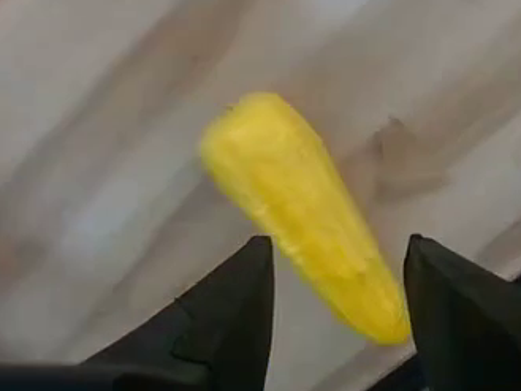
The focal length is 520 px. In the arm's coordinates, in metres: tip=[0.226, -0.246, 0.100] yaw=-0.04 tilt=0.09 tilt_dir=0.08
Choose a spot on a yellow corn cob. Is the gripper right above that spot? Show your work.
Yellow corn cob: at (266, 160)
Spot straight below the gripper: (306, 154)
Error right in the picture: about -0.014 m
Error up in the picture: about -0.001 m
Picture right, in the arm's axes = (cos(yaw), sin(yaw)) = (cos(-0.04), sin(-0.04)) = (0.999, -0.040)
Picture up, in the arm's axes = (-sin(yaw), cos(yaw)) = (0.040, 0.999)
Move = error right * picture right + error up * picture up = -0.014 * (0.999, -0.040) + (-0.001) * (0.040, 0.999) = (-0.014, 0.000) m
Target = tip + move = (0.226, -0.246) + (-0.014, 0.000) = (0.212, -0.246) m
Length of the move = sqrt((-0.014)^2 + 0.000^2) = 0.014 m
Lined up (within 0.02 m)? 0.014 < 0.02, so yes
